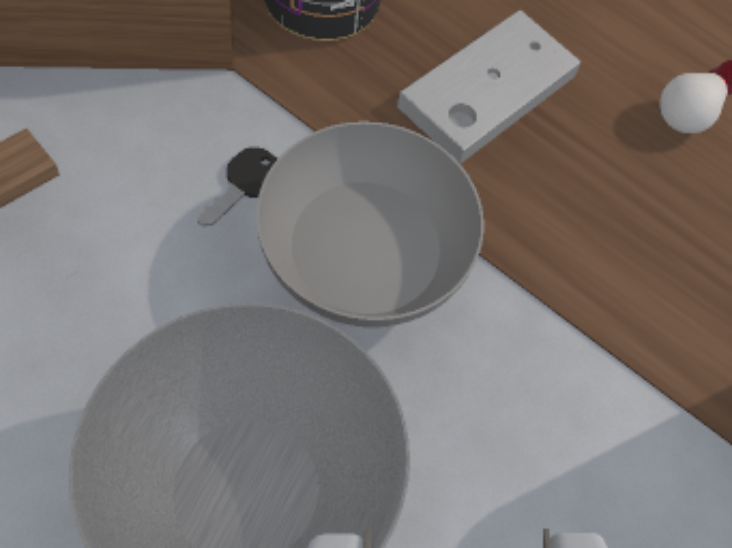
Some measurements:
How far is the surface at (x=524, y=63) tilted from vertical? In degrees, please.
90 deg
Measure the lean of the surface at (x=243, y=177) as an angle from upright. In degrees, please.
89 deg
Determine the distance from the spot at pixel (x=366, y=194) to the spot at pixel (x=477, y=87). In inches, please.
3 inches
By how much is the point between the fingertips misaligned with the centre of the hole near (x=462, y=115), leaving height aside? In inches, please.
9 inches
